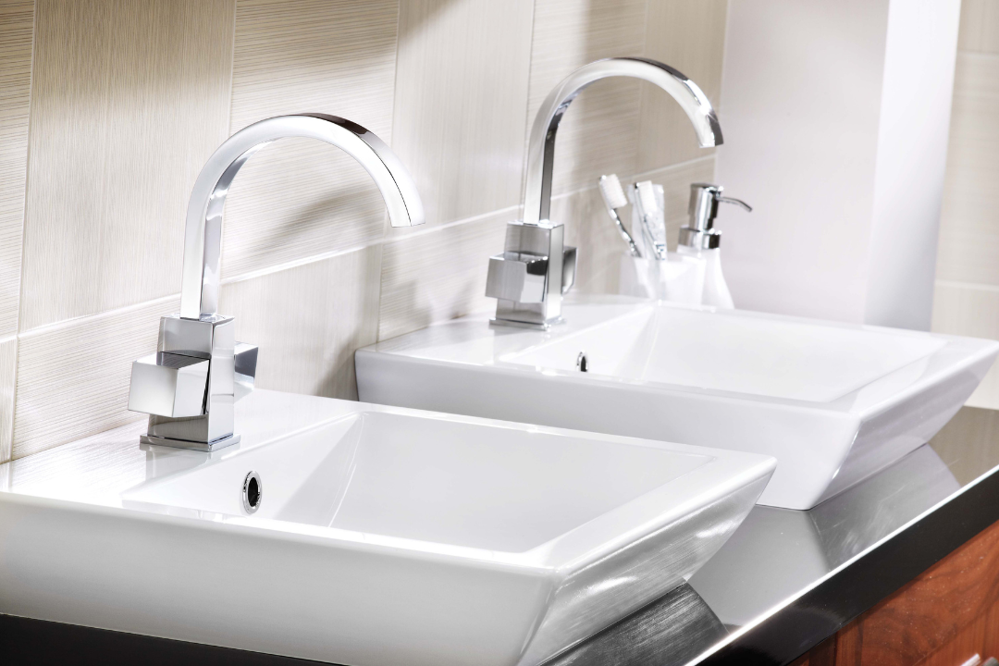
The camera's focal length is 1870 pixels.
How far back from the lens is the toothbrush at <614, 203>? 7.5 ft
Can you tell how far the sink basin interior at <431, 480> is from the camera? 5.3 ft
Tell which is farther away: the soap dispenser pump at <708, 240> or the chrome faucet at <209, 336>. the soap dispenser pump
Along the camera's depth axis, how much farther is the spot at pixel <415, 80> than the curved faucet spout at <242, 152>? 1.5 ft
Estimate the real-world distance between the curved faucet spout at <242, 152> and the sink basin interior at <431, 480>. 1.1 ft
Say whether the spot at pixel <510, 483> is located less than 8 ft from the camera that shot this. yep
